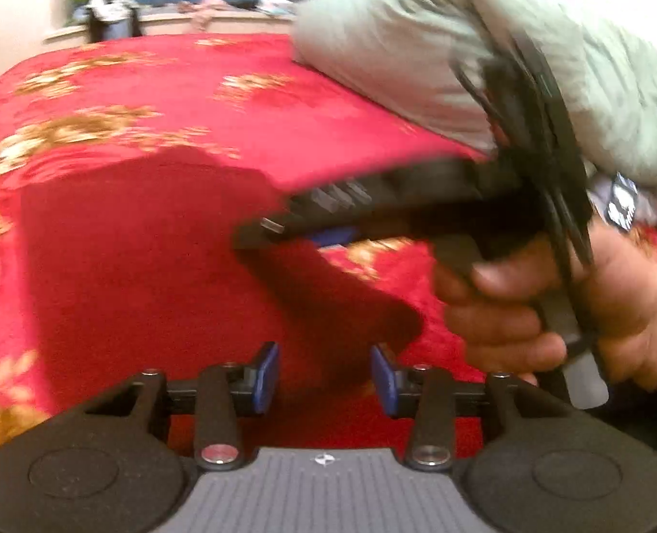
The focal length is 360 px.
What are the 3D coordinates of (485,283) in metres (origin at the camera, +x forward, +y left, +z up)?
(0.134, -0.063, -0.007)

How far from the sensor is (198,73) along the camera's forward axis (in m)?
0.731

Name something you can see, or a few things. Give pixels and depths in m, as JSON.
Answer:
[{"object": "grey-green padded garment", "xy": [432, 52], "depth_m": 0.684}]

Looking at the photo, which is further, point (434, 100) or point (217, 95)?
point (434, 100)

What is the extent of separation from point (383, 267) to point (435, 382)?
236 mm

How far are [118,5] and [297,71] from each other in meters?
1.412

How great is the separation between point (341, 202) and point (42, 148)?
540mm

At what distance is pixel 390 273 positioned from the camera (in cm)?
32.2

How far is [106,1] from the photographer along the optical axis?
122.7 cm

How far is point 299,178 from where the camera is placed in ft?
1.392

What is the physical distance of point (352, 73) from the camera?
870 mm

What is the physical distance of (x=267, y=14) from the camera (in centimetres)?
168.2

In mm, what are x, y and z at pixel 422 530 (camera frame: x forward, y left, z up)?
(42, -14, -40)

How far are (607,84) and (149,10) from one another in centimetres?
247.1

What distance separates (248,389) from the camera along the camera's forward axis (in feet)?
0.314

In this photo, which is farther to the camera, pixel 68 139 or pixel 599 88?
pixel 599 88

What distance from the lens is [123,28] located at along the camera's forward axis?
1.344 meters

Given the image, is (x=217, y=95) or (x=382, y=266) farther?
(x=217, y=95)
